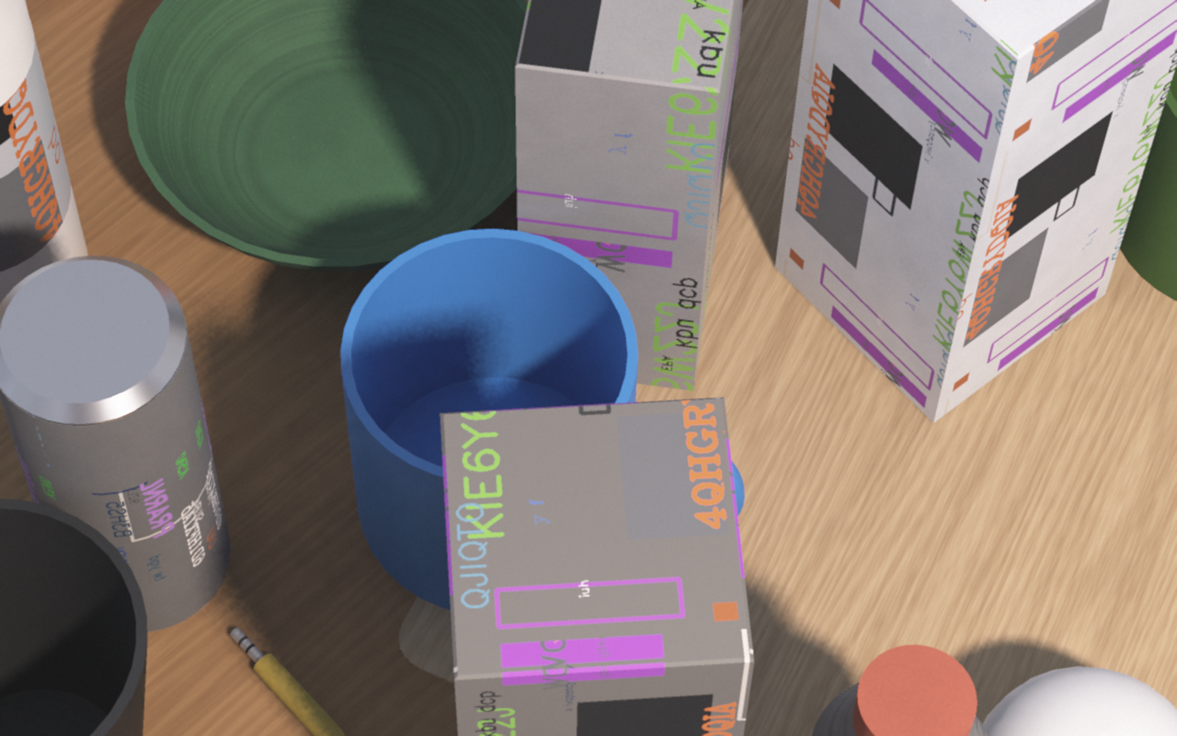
Question: How far away does the plug near 288,689 sit from the point where this was shot?
Answer: The depth is 85.1 cm.

Question: How far away does the box near 632,154 sit from the point where this was shot?
Answer: The depth is 80.6 cm.

Question: How far away does the bowl near 328,121 sit from the point where this was shot?
Answer: The depth is 96.1 cm.

Question: How far away does the can near 117,423 sit from the point where this was shot?
Answer: The depth is 75.8 cm.

